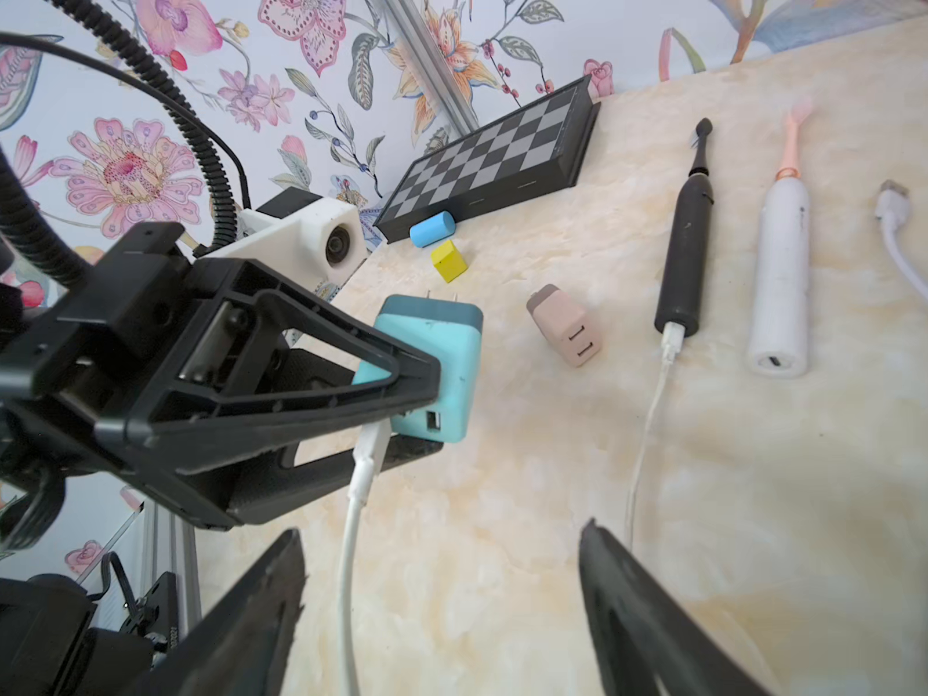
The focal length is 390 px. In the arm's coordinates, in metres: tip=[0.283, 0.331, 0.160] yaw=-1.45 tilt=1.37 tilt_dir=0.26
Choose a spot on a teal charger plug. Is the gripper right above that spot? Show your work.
Teal charger plug: pixel (439, 327)
Going straight down, the gripper lands at: (624, 678)
Error right in the picture ≈ 0.003 m
Error up in the picture ≈ 0.068 m
Picture right, in the arm's axes = (cos(yaw), sin(yaw)) = (cos(-1.45), sin(-1.45)) = (0.121, -0.993)
Picture up, in the arm's axes = (-sin(yaw), cos(yaw)) = (0.993, 0.121)
Move = error right × picture right + error up × picture up = 0.003 × (0.121, -0.993) + 0.068 × (0.993, 0.121) = (0.068, 0.005) m
Goal = tip + move = (0.283, 0.331) + (0.068, 0.005) = (0.351, 0.336) m
Distance to move = √(0.068² + 0.005²) = 0.068 m
Lined up (within 0.02 m)? 0.068 ≥ 0.02, so no
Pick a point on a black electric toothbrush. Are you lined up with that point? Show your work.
Black electric toothbrush: pixel (682, 281)
Going straight down, the gripper lands at: (624, 678)
Error right in the picture ≈ 0.106 m
Error up in the picture ≈ 0.174 m
Picture right, in the arm's axes = (cos(yaw), sin(yaw)) = (cos(-1.45), sin(-1.45)) = (0.121, -0.993)
Picture up, in the arm's axes = (-sin(yaw), cos(yaw)) = (0.993, 0.121)
Move = error right × picture right + error up × picture up = 0.106 × (0.121, -0.993) + 0.174 × (0.993, 0.121) = (0.186, -0.084) m
Goal = tip + move = (0.283, 0.331) + (0.186, -0.084) = (0.469, 0.247) m
Distance to move = √(0.186² + (-0.084)²) = 0.204 m
Lined up (within 0.02 m)? 0.204 ≥ 0.02, so no
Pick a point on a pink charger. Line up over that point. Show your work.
Pink charger: pixel (562, 320)
Going straight down, the gripper lands at: (624, 678)
Error right in the picture ≈ 0.030 m (measured in the arm's xy plane; from this camera angle, the point appears left of the landing spot)
Error up in the picture ≈ 0.170 m
Picture right, in the arm's axes = (cos(yaw), sin(yaw)) = (cos(-1.45), sin(-1.45)) = (0.121, -0.993)
Picture up, in the arm's axes = (-sin(yaw), cos(yaw)) = (0.993, 0.121)
Move = error right × picture right + error up × picture up = 0.030 × (0.121, -0.993) + 0.170 × (0.993, 0.121) = (0.172, -0.009) m
Goal = tip + move = (0.283, 0.331) + (0.172, -0.009) = (0.455, 0.322) m
Distance to move = √(0.172² + (-0.009)²) = 0.172 m
Lined up already (within 0.02 m)? 0.172 ≥ 0.02, so no
